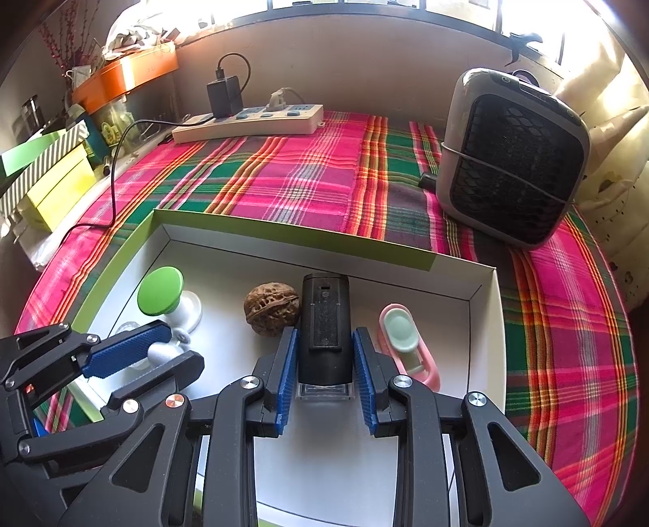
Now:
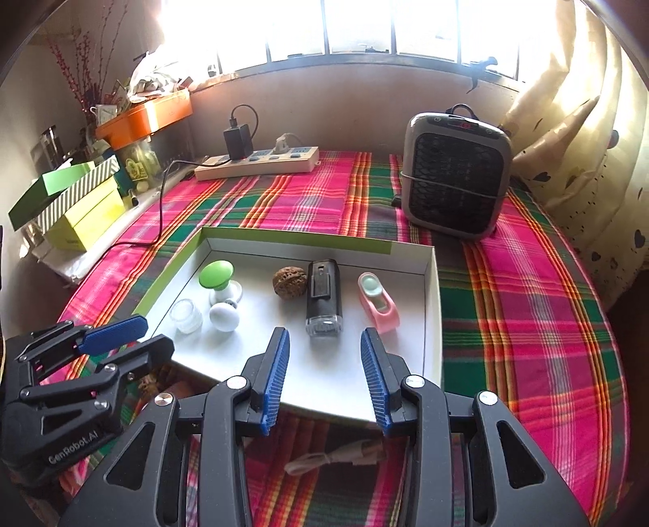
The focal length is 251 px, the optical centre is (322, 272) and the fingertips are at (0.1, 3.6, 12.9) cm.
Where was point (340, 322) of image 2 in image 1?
[352, 392]
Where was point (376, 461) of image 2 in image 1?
out of view
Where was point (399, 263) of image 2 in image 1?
[439, 283]
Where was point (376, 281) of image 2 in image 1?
[409, 321]
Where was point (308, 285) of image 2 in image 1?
[301, 317]
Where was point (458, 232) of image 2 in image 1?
[510, 238]
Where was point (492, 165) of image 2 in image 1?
[568, 156]
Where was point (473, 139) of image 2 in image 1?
[548, 116]
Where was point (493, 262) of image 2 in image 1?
[543, 283]
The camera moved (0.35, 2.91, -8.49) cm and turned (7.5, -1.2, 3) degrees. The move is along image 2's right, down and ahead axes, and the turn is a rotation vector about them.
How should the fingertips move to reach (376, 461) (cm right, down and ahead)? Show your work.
Same point in image 1: out of view, so can't triangulate
Depth ≈ 12.0 cm
Right of the camera ≈ 3.3 cm
Down from the camera ≈ 11.8 cm
Offset = (right, down, depth) - fingertips = (3.3, 11.8, 12.0) - (0.1, 3.6, 12.9) = (3.2, 8.2, -0.9) cm
Would the fingertips close on that exact spot? no
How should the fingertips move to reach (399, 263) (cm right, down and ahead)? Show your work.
Same point in image 1: (439, 283)
Lens distortion: too large to triangulate
Depth ≈ 21.9 cm
Right of the camera ≈ 7.0 cm
Down from the camera ≈ -0.8 cm
Offset = (right, down, depth) - fingertips = (7.0, -0.8, 21.9) - (0.1, 3.6, 12.9) = (6.9, -4.4, 9.0) cm
Would the fingertips close on that exact spot? no
